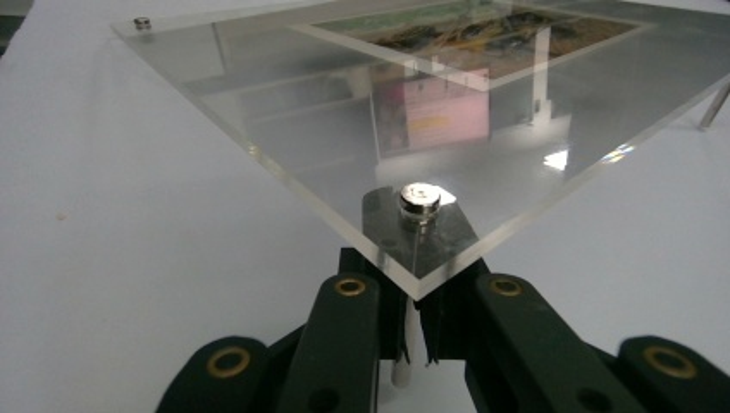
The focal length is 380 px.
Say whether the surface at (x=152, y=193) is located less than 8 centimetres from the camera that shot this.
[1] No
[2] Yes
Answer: [1]
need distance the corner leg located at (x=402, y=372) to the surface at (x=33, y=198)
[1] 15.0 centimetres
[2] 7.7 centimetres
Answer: [1]
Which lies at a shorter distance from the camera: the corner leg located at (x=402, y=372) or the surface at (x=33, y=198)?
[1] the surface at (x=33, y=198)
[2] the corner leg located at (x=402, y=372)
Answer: [2]
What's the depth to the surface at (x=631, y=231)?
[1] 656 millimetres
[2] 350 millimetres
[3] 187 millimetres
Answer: [3]
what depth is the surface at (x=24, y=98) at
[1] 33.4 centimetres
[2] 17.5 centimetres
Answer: [2]
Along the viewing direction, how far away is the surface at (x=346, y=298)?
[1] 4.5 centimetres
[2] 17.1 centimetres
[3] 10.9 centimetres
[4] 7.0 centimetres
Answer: [4]
